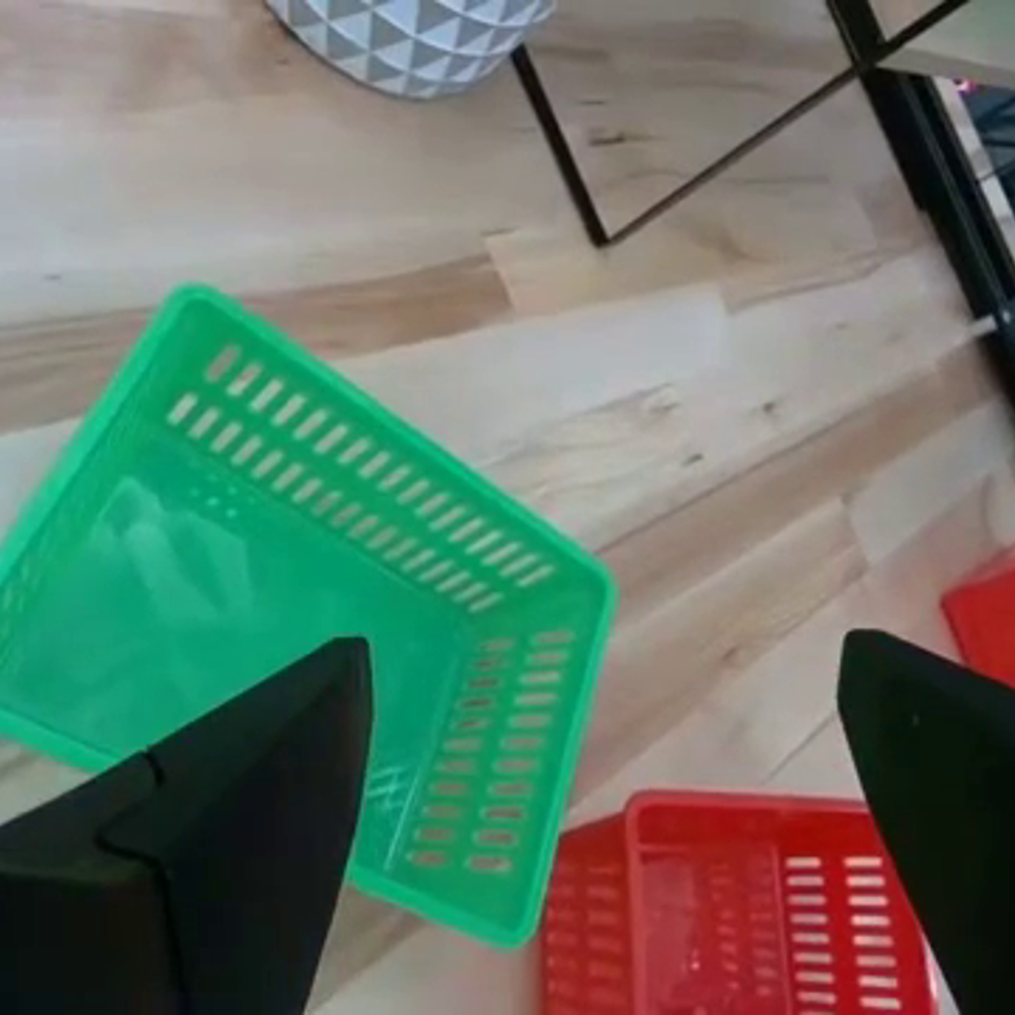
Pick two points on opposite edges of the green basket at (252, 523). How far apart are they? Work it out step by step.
Real size ≈ 15.2 cm
Opposite edges: (41, 484), (585, 718)
Size in pixels = sqrt((585 - 41)^2 + (718 - 484)^2) = 592 px
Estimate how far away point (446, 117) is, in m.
0.38
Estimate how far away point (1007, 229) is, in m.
0.78
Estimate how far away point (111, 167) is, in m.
0.28
